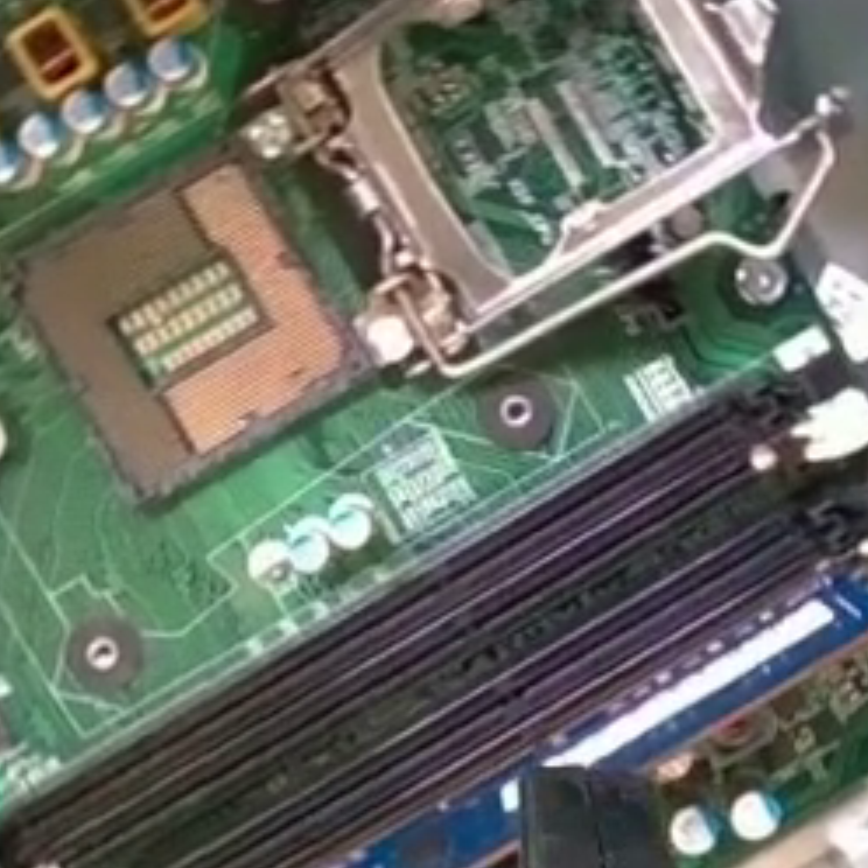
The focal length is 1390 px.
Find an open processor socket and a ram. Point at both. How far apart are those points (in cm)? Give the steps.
Open processor socket: pixel (201, 316), depth ≈ 21.3 cm
Ram: pixel (715, 677), depth ≈ 19.5 cm
Offset across the image ≈ 9.3 cm
Depth offset = 21.3 − 19.5 = 1.8 cm
Distance = √(offset across the image² + depth offset²) = √(9.3² + 1.8²) = 9.5 cm
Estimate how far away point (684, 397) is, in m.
0.218
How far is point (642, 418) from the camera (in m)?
0.218
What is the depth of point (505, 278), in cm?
20.7
